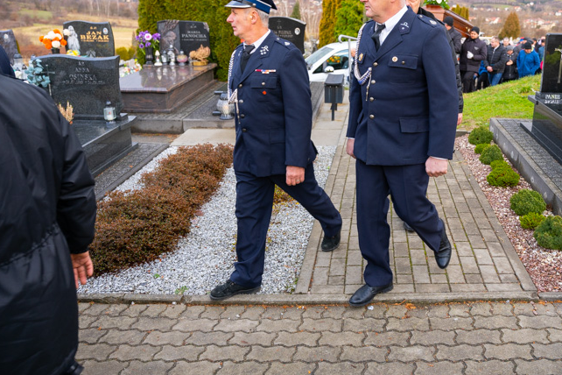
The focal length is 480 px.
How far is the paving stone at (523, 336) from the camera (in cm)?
310.0
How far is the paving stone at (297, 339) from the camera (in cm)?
311.7
